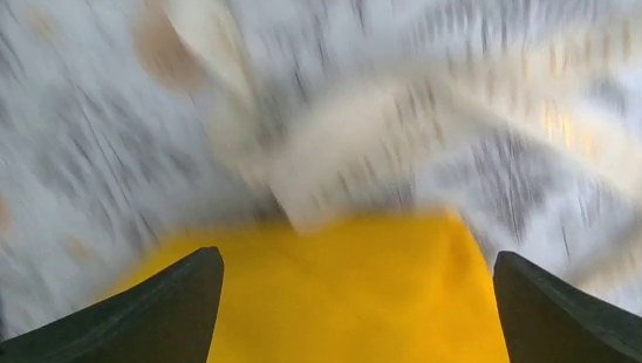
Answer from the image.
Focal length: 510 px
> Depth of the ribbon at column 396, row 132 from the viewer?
about 230 millimeters
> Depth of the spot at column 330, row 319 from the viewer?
about 231 millimeters
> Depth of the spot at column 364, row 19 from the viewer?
about 211 millimeters
